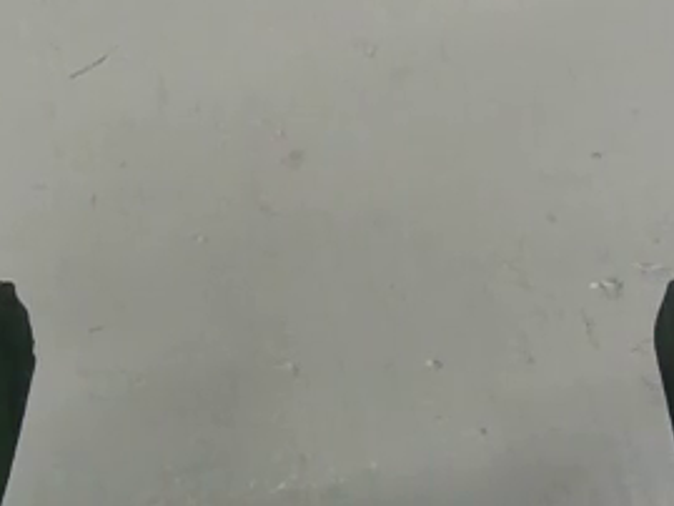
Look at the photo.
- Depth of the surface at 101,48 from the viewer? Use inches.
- 10.1 in
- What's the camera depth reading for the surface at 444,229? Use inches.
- 9.1 in
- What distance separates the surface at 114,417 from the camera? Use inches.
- 8.8 in
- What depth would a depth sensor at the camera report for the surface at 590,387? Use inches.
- 8.5 in
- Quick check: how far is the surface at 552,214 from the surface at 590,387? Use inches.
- 1.5 in
